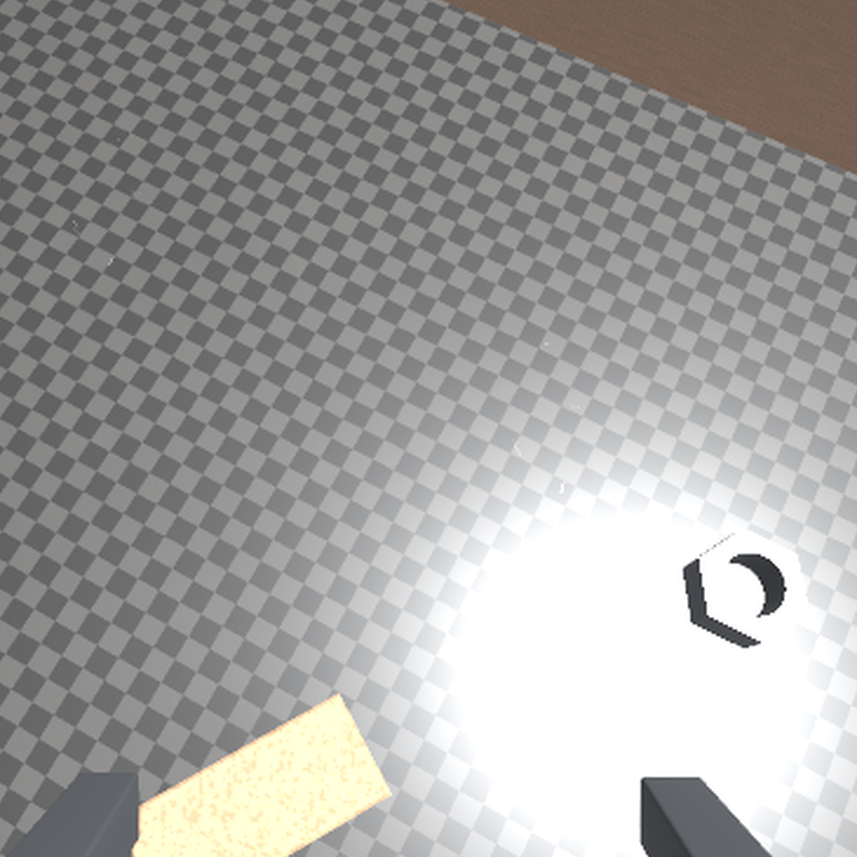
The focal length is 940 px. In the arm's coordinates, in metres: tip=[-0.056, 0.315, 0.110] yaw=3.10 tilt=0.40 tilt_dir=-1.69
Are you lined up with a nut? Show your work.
Nut: at (773, 583)
Where the gripper would land: (374, 789)
Error right in the image ~ 0.134 m
Error up in the image ~ 0.063 m
Image right, in the arm's axes = (cos(yaw), sin(yaw)) = (cos(3.10), sin(3.10)) = (-0.999, 0.042)
Image up, in the arm's axes = (-sin(yaw), cos(yaw)) = (-0.042, -0.999)
Move = error right * image right + error up * image up = 0.134 * (-0.999, 0.042) + 0.063 * (-0.042, -0.999) = (-0.137, -0.057) m
Goal = tip + move = (-0.056, 0.315) + (-0.137, -0.057) = (-0.193, 0.258) m
Distance to move = sqrt((-0.137)**2 + (-0.057)**2) = 0.148 m
Lined up (within 0.02 m)? 0.148 >= 0.02, so no
